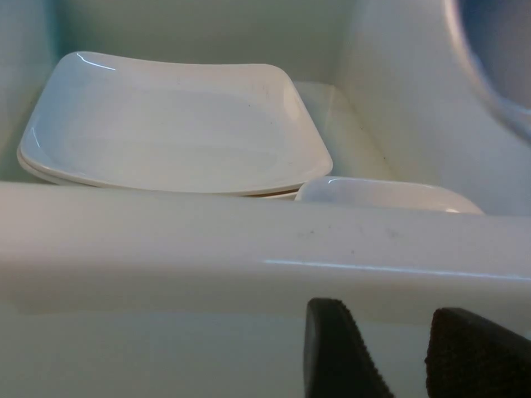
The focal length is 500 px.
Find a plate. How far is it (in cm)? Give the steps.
Pixel: (144, 125)
Endpoints: (32, 115), (318, 135)
Span in the image = sqrt((318 - 32)^2 + (135 - 115)^2) = 287 px
Actual span: about 22.6 cm
Distance = focal length * actual span / span in the image = 500 * 22.6 / 287 = 39.4 cm
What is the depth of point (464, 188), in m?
0.34
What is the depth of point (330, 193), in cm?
30.6
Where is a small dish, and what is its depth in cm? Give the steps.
Pixel: (338, 190)
Endpoints: (301, 187), (470, 201)
Span in the image = sqrt((470 - 301)^2 + (201 - 187)^2) = 170 px
Actual span: about 10.1 cm
Distance = focal length * actual span / span in the image = 500 * 10.1 / 170 = 29.7 cm
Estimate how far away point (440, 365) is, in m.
0.11
